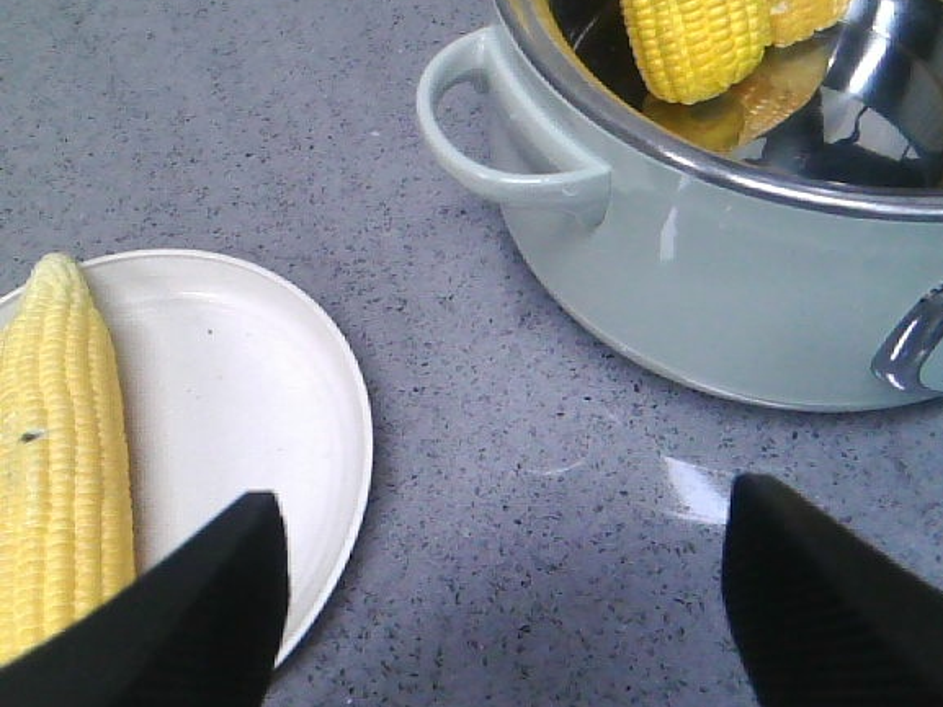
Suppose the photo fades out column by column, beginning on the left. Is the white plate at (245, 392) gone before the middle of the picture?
yes

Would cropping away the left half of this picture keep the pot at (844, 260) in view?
yes

